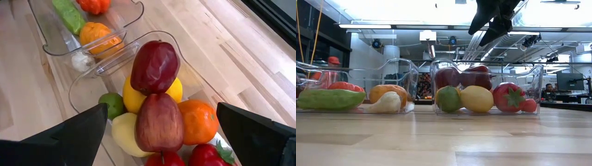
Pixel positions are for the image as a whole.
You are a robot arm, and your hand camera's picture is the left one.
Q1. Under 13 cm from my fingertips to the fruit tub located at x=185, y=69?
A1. nope

